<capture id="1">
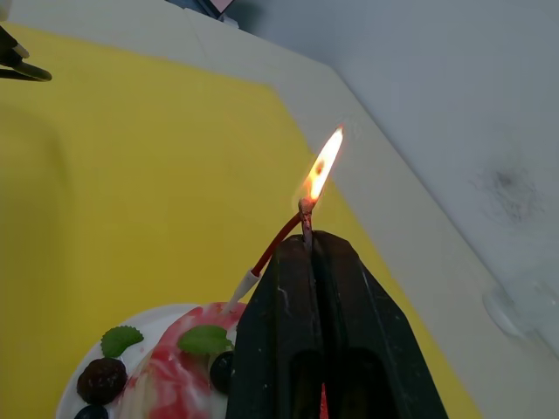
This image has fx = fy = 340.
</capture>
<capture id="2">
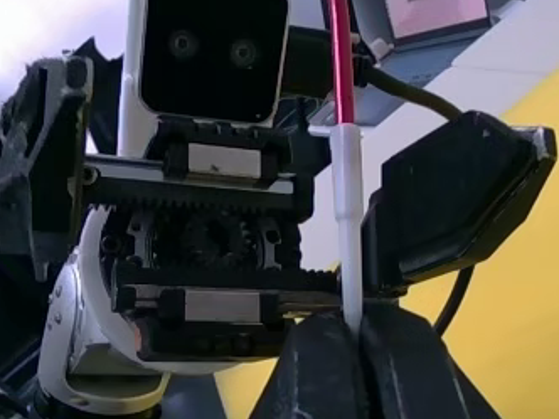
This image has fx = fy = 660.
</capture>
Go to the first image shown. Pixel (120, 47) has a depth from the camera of 40.2 cm.
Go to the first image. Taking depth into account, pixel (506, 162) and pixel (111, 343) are 65.3 cm apart.
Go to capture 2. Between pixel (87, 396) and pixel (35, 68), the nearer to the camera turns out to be pixel (35, 68).
